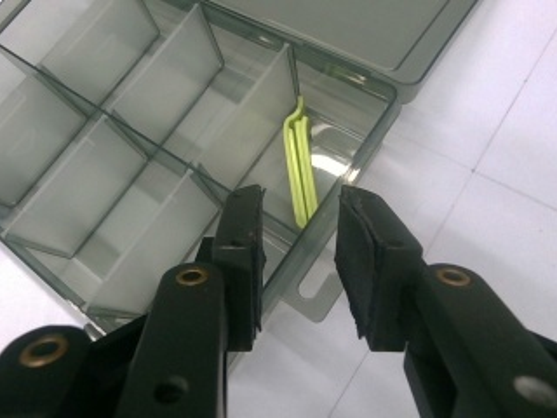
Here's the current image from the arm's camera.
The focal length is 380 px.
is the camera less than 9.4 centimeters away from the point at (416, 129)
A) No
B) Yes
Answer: A
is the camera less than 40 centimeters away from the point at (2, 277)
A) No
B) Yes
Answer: B
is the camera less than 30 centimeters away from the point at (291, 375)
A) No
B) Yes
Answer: B
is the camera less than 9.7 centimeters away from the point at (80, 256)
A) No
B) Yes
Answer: A
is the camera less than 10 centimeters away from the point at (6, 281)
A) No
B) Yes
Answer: A
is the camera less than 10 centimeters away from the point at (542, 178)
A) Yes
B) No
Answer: B
